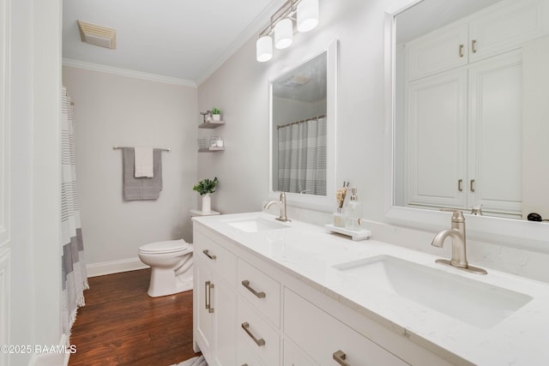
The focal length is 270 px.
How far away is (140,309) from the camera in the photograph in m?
2.33

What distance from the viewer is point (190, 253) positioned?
2.73 meters

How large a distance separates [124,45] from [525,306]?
3301mm

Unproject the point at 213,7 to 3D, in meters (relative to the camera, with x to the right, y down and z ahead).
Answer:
(-0.46, -1.33, 2.04)

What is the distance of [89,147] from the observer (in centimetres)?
310

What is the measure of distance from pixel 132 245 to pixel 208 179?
129 centimetres

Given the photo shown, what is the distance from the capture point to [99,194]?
3.15 metres

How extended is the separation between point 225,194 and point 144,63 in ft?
5.79

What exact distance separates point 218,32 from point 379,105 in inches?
71.1

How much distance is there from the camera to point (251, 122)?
2.35 meters

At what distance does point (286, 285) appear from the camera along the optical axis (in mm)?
859

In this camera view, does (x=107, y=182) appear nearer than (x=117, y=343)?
No

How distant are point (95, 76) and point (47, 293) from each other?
2.53 m

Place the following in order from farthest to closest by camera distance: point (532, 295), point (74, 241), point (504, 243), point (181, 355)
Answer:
point (74, 241) > point (181, 355) > point (504, 243) > point (532, 295)

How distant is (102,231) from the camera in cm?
317

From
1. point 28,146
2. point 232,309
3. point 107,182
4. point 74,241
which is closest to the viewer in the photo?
point 232,309

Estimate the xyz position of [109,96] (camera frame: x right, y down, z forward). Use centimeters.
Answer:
(-195, -103, 319)

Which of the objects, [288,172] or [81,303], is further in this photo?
[81,303]

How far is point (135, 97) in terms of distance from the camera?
334 centimetres

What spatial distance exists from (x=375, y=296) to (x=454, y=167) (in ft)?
2.05

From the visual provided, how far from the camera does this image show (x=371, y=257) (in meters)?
0.96

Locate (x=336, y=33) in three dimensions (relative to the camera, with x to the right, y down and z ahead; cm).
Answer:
(34, -82, 147)

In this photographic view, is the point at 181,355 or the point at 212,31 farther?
the point at 212,31
